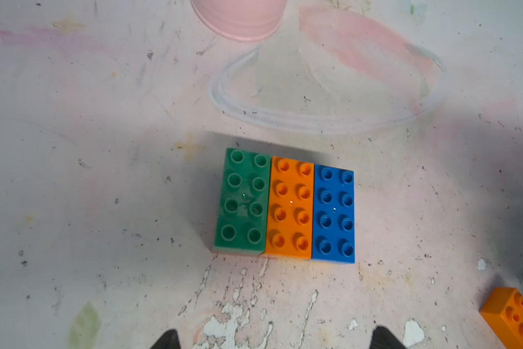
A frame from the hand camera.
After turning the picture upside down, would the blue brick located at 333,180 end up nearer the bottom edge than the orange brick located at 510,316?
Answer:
yes
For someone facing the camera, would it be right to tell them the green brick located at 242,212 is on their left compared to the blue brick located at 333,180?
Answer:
no
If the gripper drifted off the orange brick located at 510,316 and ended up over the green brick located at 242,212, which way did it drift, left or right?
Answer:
left
